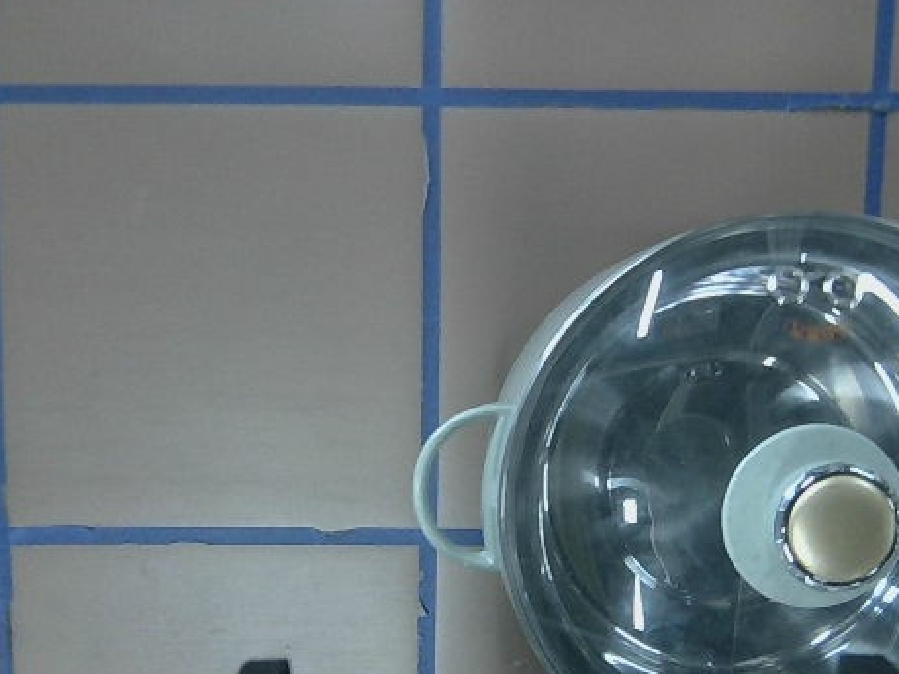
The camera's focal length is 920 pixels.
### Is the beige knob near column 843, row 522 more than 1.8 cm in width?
Yes.

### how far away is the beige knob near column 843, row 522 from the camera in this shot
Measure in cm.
31.2 cm.

